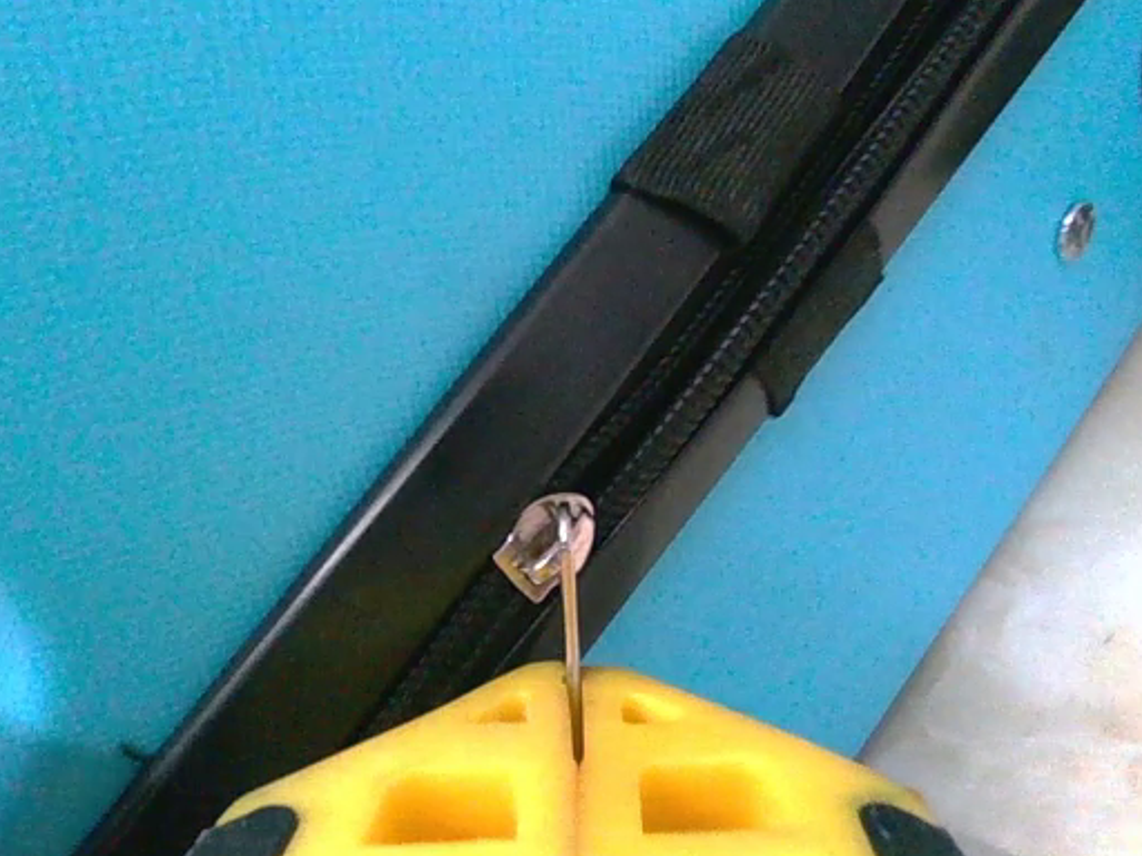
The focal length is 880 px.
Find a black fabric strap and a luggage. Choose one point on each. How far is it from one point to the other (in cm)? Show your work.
Black fabric strap: at (723, 154), depth ≈ 9.6 cm
Luggage: at (237, 128), depth ≈ 7.4 cm
Difference in the image plane ≈ 4.5 cm
Depth difference = 9.6 − 7.4 = 2.2 cm
Distance = √(difference in the image plane² + depth difference²) = √(4.5² + 2.2²) = 5.0 cm
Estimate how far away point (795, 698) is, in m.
0.146
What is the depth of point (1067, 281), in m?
0.157
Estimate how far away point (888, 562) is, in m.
0.147
